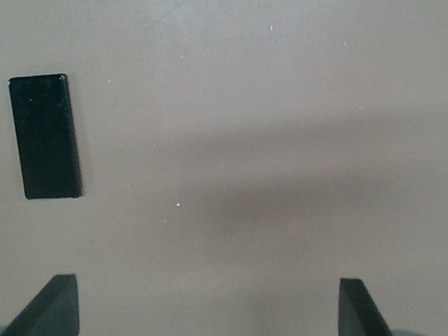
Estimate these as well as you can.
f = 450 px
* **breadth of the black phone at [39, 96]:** 0.07 metres
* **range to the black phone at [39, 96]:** 0.54 metres
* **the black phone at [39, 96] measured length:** 0.16 metres
